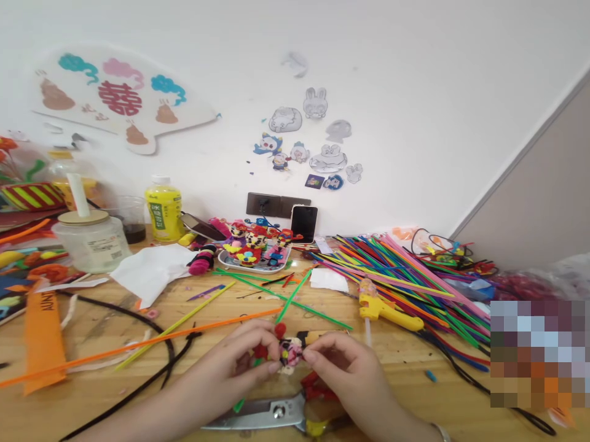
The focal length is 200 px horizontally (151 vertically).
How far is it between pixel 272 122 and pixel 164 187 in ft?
0.981

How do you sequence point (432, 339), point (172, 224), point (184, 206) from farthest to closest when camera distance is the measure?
point (184, 206) > point (172, 224) > point (432, 339)

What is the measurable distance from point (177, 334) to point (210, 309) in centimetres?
5.6

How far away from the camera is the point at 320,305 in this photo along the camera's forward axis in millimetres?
361

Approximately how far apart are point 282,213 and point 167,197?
26.8 cm

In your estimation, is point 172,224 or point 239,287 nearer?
point 239,287

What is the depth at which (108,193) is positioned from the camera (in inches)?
20.34

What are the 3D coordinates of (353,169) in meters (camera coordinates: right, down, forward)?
(0.154, -0.177, 0.500)

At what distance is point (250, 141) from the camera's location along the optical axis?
1.494ft

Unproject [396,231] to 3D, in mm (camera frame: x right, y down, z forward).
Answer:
(336, 47, 622)

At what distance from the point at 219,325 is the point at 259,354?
0.102 meters

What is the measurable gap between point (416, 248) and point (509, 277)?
0.664ft

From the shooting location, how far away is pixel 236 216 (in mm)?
564

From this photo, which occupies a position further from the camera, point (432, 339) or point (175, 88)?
point (175, 88)

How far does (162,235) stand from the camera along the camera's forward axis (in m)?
0.491

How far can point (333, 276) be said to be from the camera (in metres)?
0.431

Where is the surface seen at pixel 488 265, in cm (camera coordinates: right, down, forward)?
(50.8, 15.5, 47.5)

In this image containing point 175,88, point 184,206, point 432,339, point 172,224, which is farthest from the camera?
point 184,206

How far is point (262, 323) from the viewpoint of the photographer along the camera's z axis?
0.246m

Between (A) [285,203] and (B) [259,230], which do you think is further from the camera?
(A) [285,203]

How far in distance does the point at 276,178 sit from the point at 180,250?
1.019 ft

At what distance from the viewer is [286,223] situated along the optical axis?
56.2 cm

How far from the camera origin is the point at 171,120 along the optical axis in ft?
1.377
